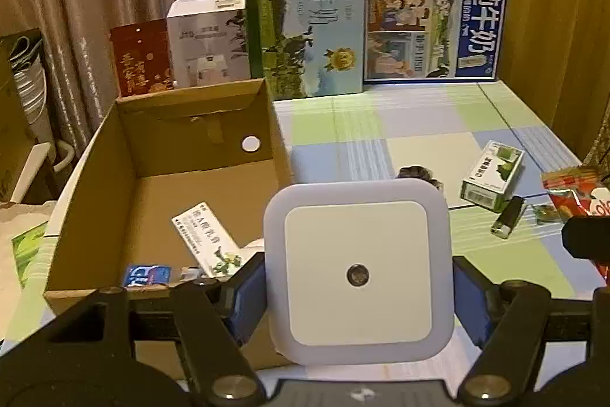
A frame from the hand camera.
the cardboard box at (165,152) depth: 56.0 centimeters
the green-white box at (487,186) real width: 5.8 centimeters
